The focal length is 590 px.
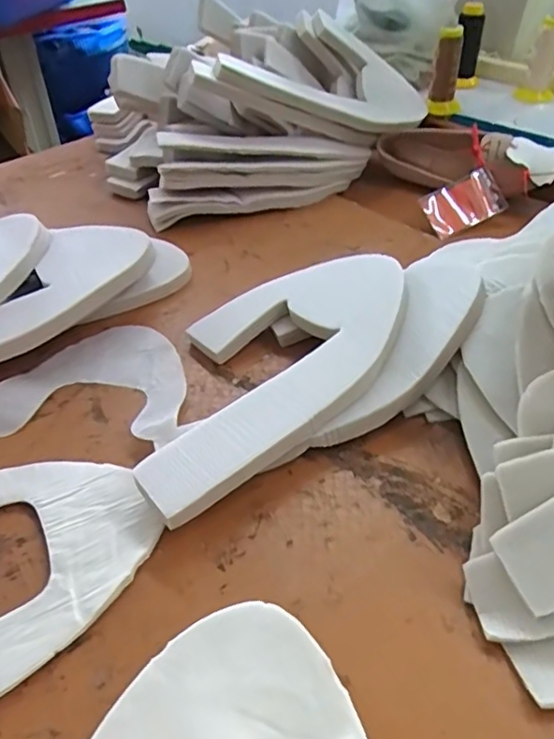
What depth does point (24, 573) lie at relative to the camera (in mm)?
421

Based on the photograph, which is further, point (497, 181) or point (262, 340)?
point (497, 181)

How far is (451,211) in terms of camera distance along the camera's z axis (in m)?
0.80

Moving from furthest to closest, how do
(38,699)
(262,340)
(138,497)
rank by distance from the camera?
(262,340) > (138,497) > (38,699)

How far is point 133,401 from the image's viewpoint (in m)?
0.55

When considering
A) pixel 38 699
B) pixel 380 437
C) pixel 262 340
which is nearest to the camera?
pixel 38 699

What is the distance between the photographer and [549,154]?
79.9cm

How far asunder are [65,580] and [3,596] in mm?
42

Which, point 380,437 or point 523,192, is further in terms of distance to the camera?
point 523,192

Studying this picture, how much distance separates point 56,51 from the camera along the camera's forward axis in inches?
80.56

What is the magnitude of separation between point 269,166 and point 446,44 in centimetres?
31.4

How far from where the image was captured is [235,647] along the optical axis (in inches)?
14.10

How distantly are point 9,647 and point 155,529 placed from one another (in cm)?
11.7

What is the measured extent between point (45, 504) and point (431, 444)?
31.8cm

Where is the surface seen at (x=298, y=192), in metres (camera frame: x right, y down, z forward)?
(0.028, -0.239, 0.796)

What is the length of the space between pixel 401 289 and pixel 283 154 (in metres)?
0.34

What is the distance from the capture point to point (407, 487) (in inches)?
18.56

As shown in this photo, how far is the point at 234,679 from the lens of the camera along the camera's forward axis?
1.129 feet

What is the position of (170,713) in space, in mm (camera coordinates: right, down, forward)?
(-60, 194, 334)

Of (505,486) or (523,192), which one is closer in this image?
(505,486)

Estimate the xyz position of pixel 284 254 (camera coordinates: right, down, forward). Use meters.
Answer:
(0.010, -0.142, 0.735)

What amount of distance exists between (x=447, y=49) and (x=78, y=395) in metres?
0.70

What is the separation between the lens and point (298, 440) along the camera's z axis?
0.47m
